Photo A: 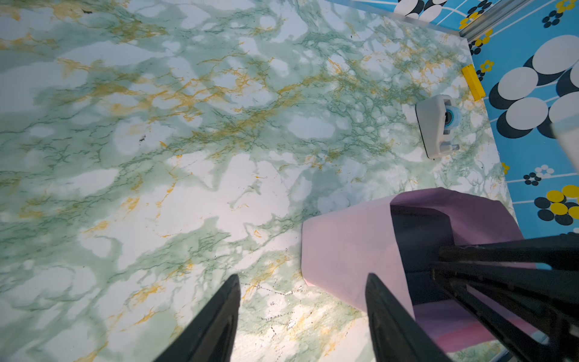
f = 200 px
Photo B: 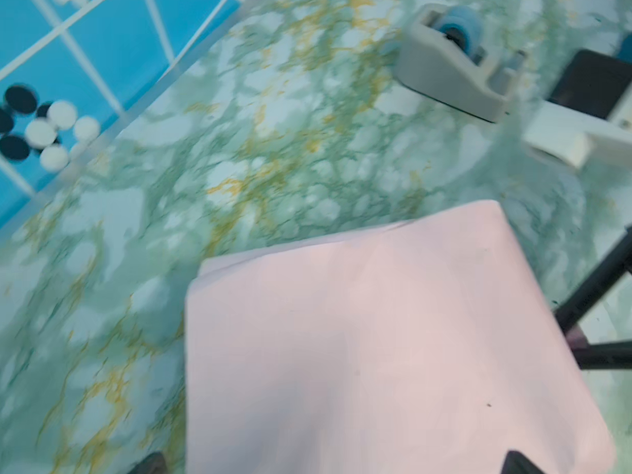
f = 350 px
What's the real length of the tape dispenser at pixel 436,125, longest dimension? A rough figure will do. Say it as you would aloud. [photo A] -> One hundred thirteen millimetres.
